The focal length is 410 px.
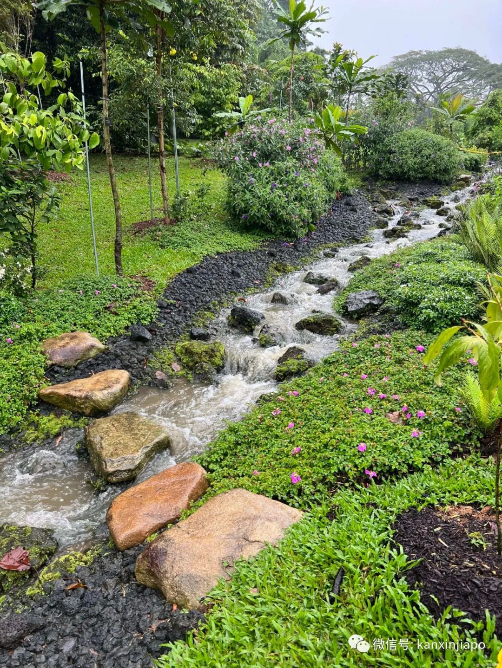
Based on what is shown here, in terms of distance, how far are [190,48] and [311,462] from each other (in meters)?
10.1

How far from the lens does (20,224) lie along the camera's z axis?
6285 millimetres

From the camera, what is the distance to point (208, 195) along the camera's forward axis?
1430 centimetres

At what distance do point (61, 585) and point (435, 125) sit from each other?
27.1 meters

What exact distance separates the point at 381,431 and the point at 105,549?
9.23ft

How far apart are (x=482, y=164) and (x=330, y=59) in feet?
32.0

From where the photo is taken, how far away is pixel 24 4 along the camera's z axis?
1369cm

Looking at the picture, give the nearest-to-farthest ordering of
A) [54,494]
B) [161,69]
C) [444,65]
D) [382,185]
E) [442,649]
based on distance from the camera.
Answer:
1. [442,649]
2. [54,494]
3. [161,69]
4. [382,185]
5. [444,65]

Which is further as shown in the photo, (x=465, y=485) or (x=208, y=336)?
(x=208, y=336)

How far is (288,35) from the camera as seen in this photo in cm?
1411

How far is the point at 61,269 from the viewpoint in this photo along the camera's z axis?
27.9 feet

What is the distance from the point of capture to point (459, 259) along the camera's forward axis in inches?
299

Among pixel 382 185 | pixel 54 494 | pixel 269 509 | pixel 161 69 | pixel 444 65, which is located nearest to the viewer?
pixel 269 509

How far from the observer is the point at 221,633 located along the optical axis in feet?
8.30

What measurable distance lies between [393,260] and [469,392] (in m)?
6.04

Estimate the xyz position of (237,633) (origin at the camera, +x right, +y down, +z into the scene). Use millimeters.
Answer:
(-84, 1829, 2477)

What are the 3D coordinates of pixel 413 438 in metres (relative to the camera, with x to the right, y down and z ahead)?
(1.56, 1.01, 3.91)

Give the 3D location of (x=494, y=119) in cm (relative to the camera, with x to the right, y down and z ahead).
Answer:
(1339, -1182, 2233)

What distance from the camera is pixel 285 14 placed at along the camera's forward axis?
13.8 meters

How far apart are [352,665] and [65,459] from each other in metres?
3.90

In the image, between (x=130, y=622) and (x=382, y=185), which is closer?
(x=130, y=622)

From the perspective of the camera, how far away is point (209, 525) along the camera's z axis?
3.37 m

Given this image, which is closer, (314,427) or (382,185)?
(314,427)
